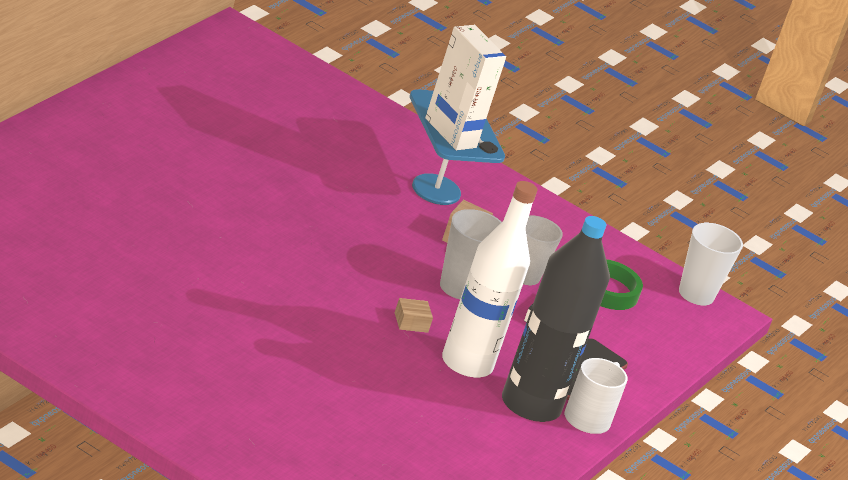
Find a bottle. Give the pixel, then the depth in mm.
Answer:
(491,291), 4536 mm

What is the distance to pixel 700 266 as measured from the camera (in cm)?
488.9

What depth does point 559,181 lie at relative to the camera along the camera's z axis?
20.992 feet

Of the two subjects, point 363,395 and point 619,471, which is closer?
point 363,395

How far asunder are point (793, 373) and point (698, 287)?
118.8 centimetres

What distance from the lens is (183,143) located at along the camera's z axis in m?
4.92

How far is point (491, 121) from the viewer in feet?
21.39

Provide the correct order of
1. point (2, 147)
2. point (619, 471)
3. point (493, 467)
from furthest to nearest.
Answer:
point (619, 471), point (2, 147), point (493, 467)

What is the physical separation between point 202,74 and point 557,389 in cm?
89.8

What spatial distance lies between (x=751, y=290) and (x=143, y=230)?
1.86 meters

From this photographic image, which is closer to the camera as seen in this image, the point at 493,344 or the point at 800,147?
the point at 493,344

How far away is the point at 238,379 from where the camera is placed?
4.46 meters

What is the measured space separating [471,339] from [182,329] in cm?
40.4

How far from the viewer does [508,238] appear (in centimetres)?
450.9

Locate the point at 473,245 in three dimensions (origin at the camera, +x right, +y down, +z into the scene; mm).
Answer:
(71, 8, 4706)

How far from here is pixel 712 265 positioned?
16.014ft

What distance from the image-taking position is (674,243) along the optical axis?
20.739 feet

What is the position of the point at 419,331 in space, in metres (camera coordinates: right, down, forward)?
(-0.006, 0.130, 4.674)
